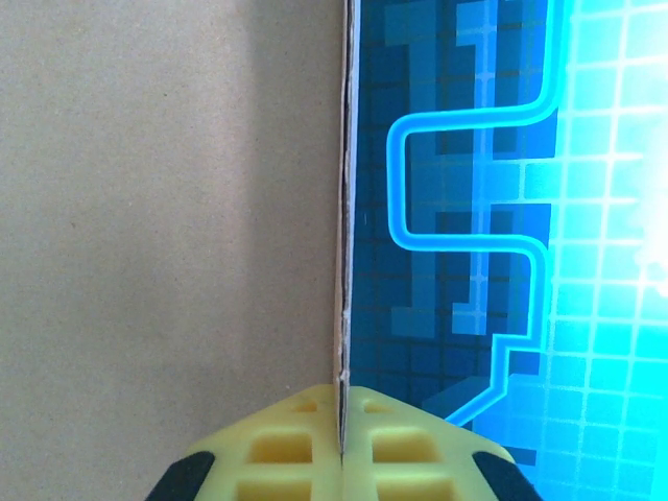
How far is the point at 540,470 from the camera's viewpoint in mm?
436

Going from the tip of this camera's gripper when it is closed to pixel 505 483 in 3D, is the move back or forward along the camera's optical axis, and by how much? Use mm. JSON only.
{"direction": "back", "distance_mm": 38}

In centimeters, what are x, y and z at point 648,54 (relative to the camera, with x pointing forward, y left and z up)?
(32.6, -25.2, 16.1)

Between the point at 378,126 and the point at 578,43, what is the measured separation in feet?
0.587

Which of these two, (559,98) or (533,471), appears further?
(533,471)

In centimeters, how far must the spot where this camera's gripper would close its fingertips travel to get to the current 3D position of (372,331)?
36.2

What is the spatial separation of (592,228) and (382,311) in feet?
0.702

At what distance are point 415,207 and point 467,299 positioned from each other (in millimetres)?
107

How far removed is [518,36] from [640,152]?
5.66 inches

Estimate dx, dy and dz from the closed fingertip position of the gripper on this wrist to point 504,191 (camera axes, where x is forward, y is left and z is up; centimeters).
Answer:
(28.6, -15.6, 9.3)

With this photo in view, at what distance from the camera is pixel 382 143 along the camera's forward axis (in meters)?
0.397

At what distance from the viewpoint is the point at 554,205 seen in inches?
14.59

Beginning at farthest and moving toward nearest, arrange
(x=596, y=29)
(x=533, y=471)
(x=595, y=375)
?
(x=533, y=471)
(x=595, y=375)
(x=596, y=29)

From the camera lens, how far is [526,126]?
36.1cm

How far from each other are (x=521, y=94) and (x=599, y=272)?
0.178 meters

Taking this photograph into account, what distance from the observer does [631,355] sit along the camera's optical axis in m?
0.384

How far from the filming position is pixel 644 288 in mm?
367

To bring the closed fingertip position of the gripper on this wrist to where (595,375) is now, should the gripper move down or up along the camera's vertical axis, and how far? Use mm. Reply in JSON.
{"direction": "down", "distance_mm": 84}

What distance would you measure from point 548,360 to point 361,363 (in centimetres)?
19.3

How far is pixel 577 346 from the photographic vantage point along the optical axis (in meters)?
0.395

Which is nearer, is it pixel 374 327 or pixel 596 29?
pixel 596 29

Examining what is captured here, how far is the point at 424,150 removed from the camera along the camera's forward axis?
389 mm

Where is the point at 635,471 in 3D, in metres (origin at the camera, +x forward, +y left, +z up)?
(0.409, -0.302, -0.219)

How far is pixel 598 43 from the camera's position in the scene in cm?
33.3

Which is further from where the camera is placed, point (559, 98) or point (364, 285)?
point (364, 285)

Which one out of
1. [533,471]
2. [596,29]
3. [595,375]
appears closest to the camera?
[596,29]

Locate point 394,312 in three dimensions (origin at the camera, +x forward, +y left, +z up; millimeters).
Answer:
(437, -62, -62)
